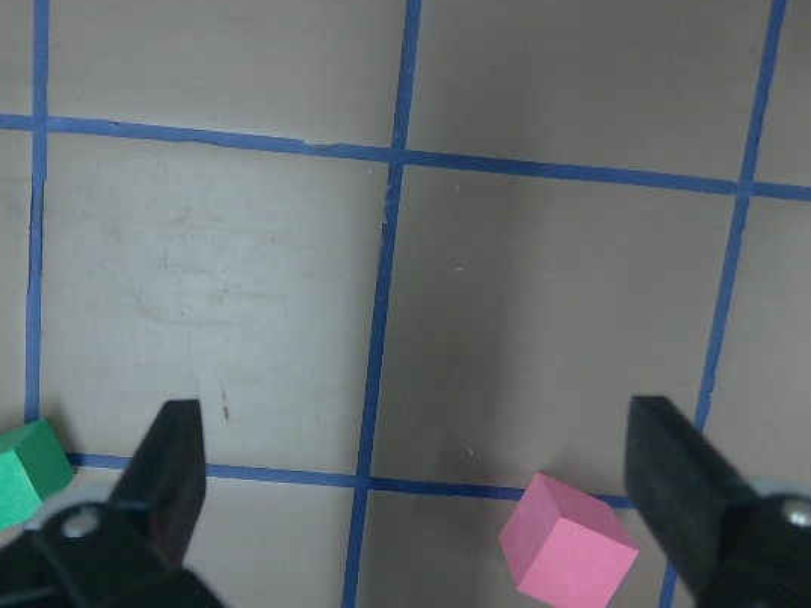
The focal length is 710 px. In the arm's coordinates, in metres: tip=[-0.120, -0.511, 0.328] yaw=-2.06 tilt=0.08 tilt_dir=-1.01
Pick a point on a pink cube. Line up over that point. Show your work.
Pink cube: at (570, 554)
Where the gripper would land: (372, 233)
Error right in the image ≈ 0.126 m
Error up in the image ≈ -0.208 m
Image right, in the arm's axes = (cos(yaw), sin(yaw)) = (cos(-2.06), sin(-2.06)) = (-0.470, -0.883)
Image up, in the arm's axes = (-sin(yaw), cos(yaw)) = (0.883, -0.470)
Move = error right × image right + error up × image up = 0.126 × (-0.470, -0.883) + (-0.208) × (0.883, -0.470) = (-0.243, -0.013) m
New position = tip + move = (-0.120, -0.511) + (-0.243, -0.013) = (-0.363, -0.524) m
Length of the move = √((-0.243)² + (-0.013)²) = 0.243 m
Already lined up (within 0.02 m)? 0.243 ≥ 0.02, so no
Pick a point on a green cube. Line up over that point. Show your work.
Green cube: at (6, 479)
Where the gripper would land: (372, 233)
Error right in the image ≈ -0.237 m
Error up in the image ≈ -0.150 m
Image right, in the arm's axes = (cos(yaw), sin(yaw)) = (cos(-2.06), sin(-2.06)) = (-0.470, -0.883)
Image up, in the arm's axes = (-sin(yaw), cos(yaw)) = (0.883, -0.470)
Move = error right × image right + error up × image up = -0.237 × (-0.470, -0.883) + (-0.150) × (0.883, -0.470) = (-0.021, 0.280) m
New position = tip + move = (-0.120, -0.511) + (-0.021, 0.280) = (-0.141, -0.231) m
Length of the move = √((-0.021)² + 0.280²) = 0.281 m
Already lined up (within 0.02 m)? 0.281 ≥ 0.02, so no
